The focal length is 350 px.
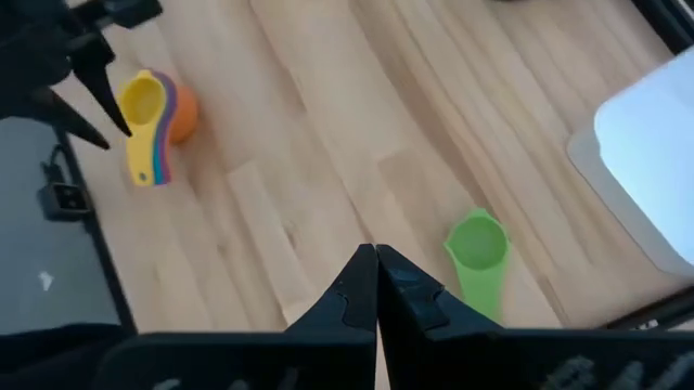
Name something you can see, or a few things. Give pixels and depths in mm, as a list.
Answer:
- green cup [477,249]: 383 mm

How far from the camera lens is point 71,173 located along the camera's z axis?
503 millimetres

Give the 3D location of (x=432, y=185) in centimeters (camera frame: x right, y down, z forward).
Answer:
(10.4, -1.3, 41.7)

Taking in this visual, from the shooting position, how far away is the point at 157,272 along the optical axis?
18.40 inches

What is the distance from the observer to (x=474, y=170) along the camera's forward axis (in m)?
0.41

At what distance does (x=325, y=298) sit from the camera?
0.07 meters

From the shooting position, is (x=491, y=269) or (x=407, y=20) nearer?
(x=491, y=269)

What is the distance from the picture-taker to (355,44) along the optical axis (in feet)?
1.49

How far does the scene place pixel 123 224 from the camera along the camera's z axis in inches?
19.11

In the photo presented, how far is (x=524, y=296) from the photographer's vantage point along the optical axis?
0.39 metres

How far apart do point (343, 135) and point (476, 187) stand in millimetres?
172

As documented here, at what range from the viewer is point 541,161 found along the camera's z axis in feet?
1.30

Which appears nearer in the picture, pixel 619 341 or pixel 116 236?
pixel 619 341

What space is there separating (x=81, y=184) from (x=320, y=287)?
377 mm

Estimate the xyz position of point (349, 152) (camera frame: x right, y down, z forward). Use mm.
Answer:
(7, -56, 439)

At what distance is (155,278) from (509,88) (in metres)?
0.51

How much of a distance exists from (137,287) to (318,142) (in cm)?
31.2

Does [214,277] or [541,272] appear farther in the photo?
[214,277]
